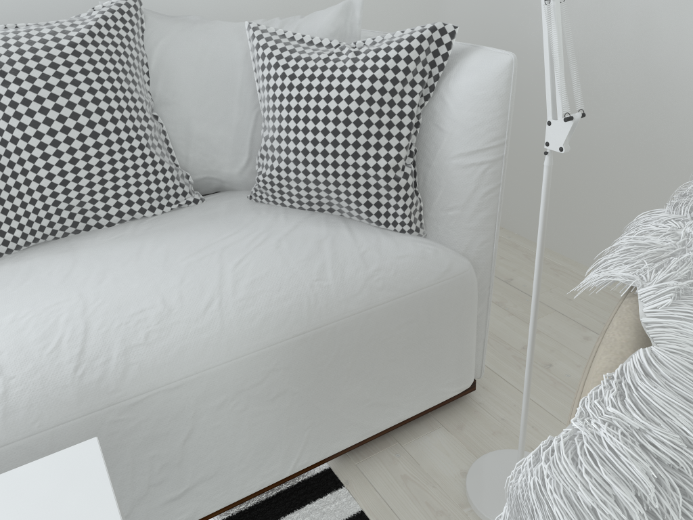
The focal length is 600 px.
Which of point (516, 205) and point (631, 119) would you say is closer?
point (631, 119)

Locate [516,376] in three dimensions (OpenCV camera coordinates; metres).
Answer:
(0.42, 0.28, 1.47)

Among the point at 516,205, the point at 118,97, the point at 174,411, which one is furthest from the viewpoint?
the point at 516,205

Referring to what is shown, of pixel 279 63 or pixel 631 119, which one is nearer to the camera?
pixel 279 63

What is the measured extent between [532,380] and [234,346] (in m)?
0.80

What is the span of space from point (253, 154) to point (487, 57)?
0.57m

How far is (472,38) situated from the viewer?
2.08 meters

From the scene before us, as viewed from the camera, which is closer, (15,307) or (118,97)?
(15,307)

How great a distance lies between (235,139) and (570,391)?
0.98m

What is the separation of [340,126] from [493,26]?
1.08 m

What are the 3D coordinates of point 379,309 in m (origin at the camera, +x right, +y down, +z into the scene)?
(0.06, 0.09, 1.12)

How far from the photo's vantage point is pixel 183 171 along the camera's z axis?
1358mm

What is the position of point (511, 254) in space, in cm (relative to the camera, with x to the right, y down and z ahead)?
(56, -2, 203)

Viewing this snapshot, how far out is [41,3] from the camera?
1575 millimetres

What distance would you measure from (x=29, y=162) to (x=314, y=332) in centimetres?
64

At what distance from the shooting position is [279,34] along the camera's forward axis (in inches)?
50.0

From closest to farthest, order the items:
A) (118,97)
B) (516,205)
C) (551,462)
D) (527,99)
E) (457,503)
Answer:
1. (551,462)
2. (457,503)
3. (118,97)
4. (527,99)
5. (516,205)

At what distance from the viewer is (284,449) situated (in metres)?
1.12

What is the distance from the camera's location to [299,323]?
1052 mm

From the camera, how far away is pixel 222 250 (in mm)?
1137

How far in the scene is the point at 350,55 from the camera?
3.89 ft

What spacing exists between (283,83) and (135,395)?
0.66m

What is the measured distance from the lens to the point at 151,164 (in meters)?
1.27
